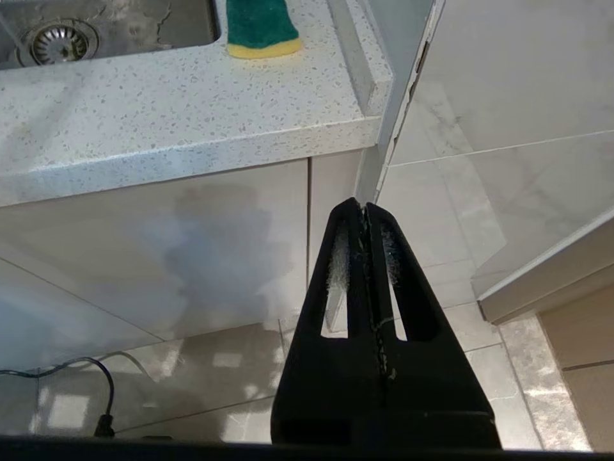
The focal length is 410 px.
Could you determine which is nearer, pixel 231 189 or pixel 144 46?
pixel 231 189

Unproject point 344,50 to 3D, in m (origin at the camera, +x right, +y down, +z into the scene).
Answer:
(0.031, -0.151, 0.345)

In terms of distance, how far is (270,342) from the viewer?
1.123 metres

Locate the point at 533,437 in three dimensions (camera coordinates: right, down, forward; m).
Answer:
(0.616, 0.564, 1.087)

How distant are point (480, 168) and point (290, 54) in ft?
0.704

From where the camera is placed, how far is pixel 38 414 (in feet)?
3.342

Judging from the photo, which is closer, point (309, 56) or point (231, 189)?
point (309, 56)

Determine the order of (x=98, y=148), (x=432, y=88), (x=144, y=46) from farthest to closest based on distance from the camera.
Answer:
(x=144, y=46), (x=98, y=148), (x=432, y=88)

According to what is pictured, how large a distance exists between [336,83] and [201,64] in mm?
113

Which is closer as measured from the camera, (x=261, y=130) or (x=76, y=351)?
(x=261, y=130)

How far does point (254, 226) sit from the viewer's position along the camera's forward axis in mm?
518

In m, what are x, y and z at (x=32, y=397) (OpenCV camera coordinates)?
(-0.675, 0.411, 1.030)

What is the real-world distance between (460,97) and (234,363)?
97.3 cm

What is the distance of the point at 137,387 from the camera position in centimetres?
106.1

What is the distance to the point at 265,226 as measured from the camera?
1.723 ft

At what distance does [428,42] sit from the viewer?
0.775 feet

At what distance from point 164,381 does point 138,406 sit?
81 millimetres

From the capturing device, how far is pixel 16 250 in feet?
1.460

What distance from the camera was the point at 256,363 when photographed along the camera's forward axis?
43.49 inches

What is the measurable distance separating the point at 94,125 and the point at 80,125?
0.011 metres

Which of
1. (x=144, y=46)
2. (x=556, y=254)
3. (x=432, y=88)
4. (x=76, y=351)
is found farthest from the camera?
(x=76, y=351)

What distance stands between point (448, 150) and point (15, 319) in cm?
69.2

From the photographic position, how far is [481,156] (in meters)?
0.382
